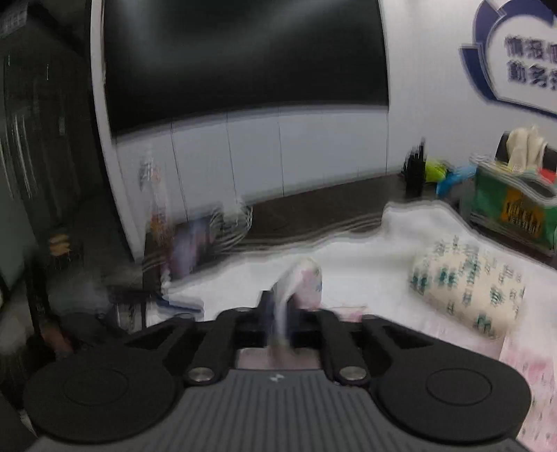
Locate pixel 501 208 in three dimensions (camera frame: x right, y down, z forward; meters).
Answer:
(0.557, -0.071, 0.467)

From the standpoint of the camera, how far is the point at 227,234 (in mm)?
541

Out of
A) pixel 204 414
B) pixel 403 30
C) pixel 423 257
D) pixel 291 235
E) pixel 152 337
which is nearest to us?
pixel 204 414

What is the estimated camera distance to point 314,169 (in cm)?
229.2

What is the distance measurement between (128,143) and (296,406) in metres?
2.050

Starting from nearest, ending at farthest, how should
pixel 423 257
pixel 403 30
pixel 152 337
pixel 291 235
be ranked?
pixel 152 337
pixel 423 257
pixel 291 235
pixel 403 30

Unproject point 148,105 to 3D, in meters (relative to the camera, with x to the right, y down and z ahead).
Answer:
(-0.946, -0.961, 1.545)

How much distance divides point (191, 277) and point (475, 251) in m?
0.483

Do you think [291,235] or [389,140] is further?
[389,140]

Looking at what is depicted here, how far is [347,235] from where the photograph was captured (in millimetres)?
465

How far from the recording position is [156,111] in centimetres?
158.9

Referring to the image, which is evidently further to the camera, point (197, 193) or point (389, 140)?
point (389, 140)

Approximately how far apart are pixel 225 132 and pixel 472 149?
237.3 cm

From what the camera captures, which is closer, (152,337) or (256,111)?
(152,337)

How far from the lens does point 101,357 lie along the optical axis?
53 millimetres

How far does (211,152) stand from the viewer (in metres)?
1.888

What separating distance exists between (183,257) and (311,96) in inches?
79.33

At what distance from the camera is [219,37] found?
149.4 cm

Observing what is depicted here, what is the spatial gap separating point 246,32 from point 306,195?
1.717 meters

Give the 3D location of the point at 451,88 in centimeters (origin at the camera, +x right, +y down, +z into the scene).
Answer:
(178.1, -152.9, 189.2)

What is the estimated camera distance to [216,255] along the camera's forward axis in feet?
1.588

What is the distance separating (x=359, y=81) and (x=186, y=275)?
2433mm

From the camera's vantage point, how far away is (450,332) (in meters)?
0.268
